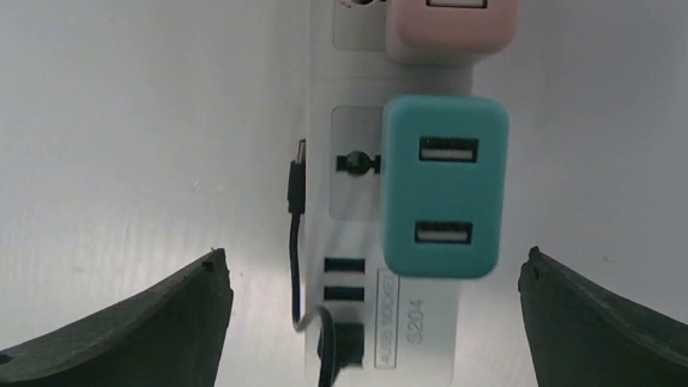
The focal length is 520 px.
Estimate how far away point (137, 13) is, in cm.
17.3
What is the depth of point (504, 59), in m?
0.18
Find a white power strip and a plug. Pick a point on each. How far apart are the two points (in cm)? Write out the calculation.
White power strip: pixel (408, 309), depth: about 16.3 cm
Plug: pixel (446, 132), depth: about 10.8 cm
Gap in the image plane: about 4.9 cm
Depth gap = 16.3 - 10.8 = 5.5 cm
Distance = sqrt(gap in the image plane^2 + depth gap^2) = sqrt(4.9^2 + 5.5^2) = 7.4 cm
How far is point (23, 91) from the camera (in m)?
0.18
